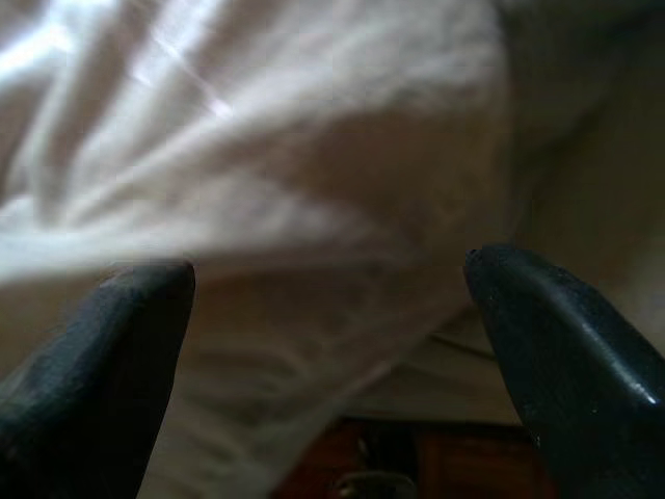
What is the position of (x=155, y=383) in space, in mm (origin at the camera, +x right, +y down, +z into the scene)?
(-34, 26, 80)

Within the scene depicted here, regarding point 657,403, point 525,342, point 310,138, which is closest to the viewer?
point 657,403

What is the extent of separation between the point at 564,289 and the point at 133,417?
7.6 centimetres

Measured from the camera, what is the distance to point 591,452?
6.3 cm

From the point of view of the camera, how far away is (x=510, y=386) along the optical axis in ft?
0.28

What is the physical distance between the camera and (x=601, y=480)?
6.2 centimetres

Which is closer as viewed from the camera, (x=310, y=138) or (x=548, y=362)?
(x=548, y=362)

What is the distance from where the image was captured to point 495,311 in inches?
3.47

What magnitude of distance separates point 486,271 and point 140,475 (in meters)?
0.08

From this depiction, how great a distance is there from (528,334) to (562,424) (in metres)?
0.02

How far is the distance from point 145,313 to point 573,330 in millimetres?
70

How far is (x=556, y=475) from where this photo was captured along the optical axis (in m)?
0.07

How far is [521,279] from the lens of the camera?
7.9 cm

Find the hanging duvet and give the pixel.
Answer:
[312,156]

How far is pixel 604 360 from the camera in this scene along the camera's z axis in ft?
0.20

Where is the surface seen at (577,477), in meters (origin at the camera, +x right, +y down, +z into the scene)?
(0.039, 0.037, 0.066)

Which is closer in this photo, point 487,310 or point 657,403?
point 657,403

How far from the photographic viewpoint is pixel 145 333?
0.240 ft
